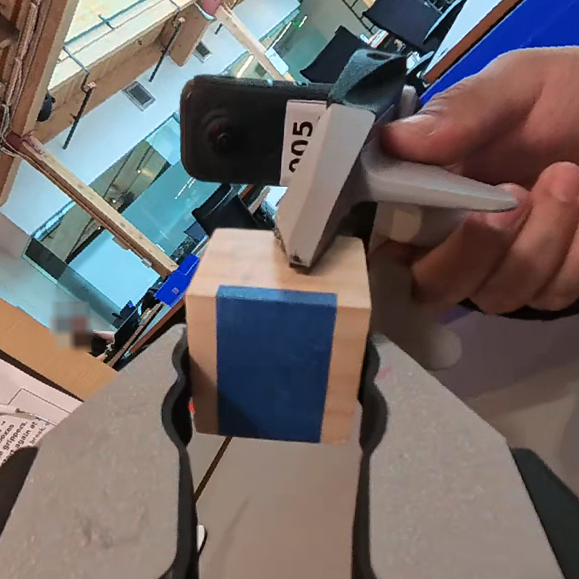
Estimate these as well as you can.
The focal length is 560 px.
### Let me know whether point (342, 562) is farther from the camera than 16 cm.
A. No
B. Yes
B

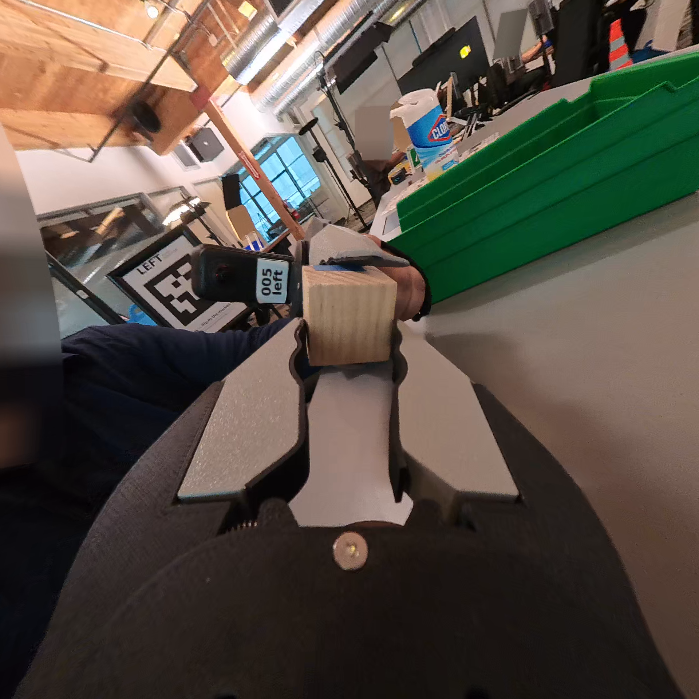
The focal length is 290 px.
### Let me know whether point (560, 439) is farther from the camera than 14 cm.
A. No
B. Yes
B

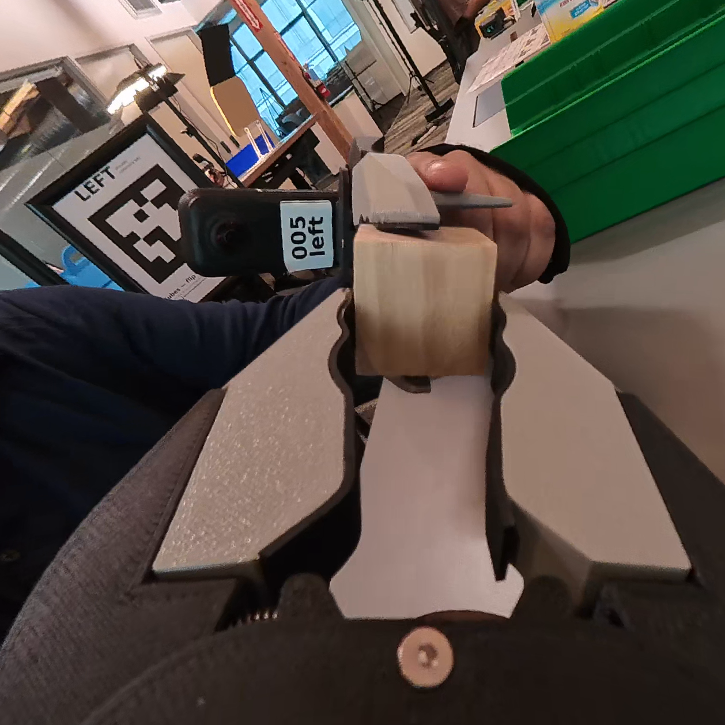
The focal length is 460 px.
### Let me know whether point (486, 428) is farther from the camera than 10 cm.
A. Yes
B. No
A

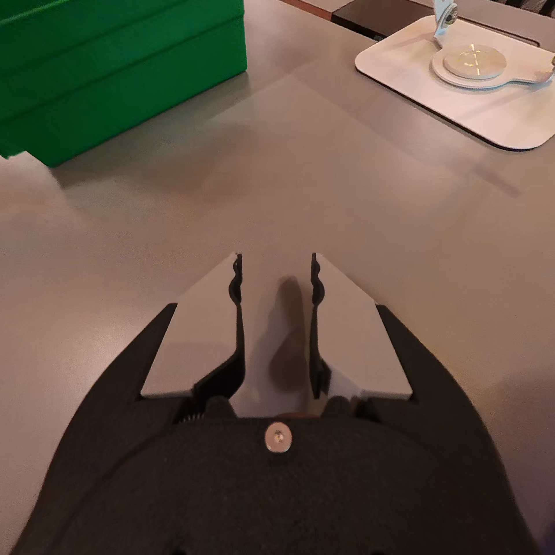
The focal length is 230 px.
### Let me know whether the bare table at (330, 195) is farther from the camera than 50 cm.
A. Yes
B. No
B

